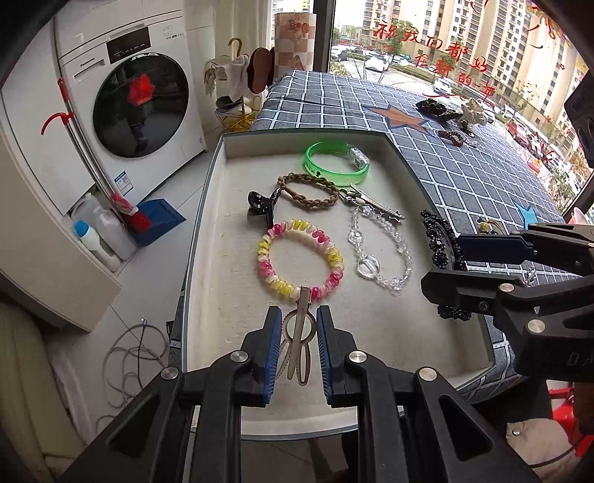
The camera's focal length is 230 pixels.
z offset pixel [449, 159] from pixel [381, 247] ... 4.3 inches.
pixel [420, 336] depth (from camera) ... 6.1 inches.
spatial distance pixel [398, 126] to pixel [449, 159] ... 4.4 inches.
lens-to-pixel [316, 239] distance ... 7.7 inches.
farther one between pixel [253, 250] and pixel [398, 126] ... Pixel [398, 126].
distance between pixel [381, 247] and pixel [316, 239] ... 2.4 inches.
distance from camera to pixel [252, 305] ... 6.5 inches.
